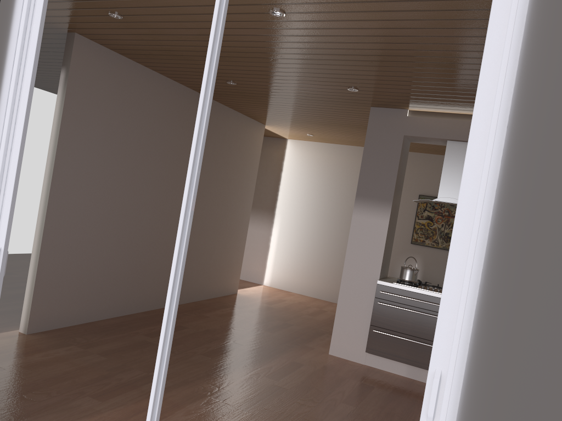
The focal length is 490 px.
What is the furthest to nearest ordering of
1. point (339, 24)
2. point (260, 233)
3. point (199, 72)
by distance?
point (260, 233)
point (199, 72)
point (339, 24)

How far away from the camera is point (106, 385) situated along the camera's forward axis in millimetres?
3540

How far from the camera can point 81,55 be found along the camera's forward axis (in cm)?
436

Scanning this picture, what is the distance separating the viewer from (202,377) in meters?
3.99

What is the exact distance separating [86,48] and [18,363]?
8.97 feet

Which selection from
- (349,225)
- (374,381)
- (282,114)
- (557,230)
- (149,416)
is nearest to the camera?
(557,230)

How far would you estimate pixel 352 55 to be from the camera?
12.0 feet

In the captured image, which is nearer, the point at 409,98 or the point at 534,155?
the point at 534,155

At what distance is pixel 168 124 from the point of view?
5.58 meters

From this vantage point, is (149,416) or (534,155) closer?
(534,155)

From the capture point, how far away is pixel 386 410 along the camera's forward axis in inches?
156

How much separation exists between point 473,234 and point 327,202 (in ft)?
22.8

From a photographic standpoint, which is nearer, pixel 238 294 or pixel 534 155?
pixel 534 155

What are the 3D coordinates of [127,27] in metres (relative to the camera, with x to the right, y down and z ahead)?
(-1.22, -1.46, 3.87)

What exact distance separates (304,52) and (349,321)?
9.30 feet

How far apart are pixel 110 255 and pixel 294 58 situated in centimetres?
279

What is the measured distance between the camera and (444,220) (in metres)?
7.62

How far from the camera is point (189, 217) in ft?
6.62

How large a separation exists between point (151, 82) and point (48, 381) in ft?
10.3

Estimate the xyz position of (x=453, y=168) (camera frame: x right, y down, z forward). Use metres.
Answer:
(1.74, -0.42, 4.90)

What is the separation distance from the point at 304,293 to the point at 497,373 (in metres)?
7.15

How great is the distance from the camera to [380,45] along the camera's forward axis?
333 cm

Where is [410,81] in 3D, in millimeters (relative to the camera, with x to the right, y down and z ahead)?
(1080, -1076, 4051)
